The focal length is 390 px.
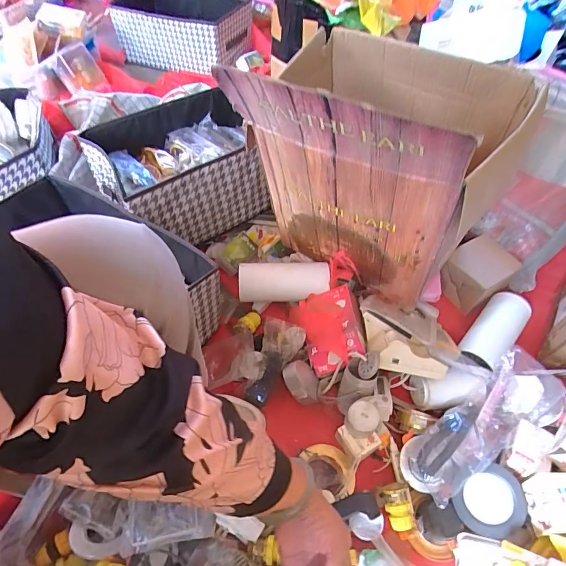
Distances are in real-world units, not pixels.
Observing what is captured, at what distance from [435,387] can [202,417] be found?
1.581 feet

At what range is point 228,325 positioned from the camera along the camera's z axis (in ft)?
2.603

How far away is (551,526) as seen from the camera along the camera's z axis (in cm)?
52.1

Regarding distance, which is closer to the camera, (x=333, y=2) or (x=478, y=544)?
(x=478, y=544)

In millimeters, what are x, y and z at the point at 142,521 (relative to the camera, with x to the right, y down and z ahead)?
(-196, 331, 544)

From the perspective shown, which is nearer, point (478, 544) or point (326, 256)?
point (478, 544)

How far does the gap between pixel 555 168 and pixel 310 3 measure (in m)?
0.602

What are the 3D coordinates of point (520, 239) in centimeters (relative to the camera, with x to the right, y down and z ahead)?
(47.3, -8.6, 77.9)

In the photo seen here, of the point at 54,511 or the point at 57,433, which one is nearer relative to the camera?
the point at 57,433

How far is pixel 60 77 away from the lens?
1.332m

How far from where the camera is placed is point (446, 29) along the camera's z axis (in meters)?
0.981

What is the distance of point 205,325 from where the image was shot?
734 millimetres

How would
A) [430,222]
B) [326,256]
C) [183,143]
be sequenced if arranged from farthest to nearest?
[183,143] → [326,256] → [430,222]

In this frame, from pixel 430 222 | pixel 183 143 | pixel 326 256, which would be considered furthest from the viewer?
pixel 183 143

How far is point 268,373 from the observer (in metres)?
0.696

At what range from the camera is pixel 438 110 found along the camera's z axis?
656mm

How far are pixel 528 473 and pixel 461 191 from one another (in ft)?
1.420

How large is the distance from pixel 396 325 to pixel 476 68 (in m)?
0.399

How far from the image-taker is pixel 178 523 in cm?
54.7

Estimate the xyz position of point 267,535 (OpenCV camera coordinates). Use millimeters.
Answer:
(-23, 362, 560)

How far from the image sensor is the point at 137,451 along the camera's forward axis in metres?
0.273

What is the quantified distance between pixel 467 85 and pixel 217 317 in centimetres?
56.1

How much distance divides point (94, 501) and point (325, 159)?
58.6 cm
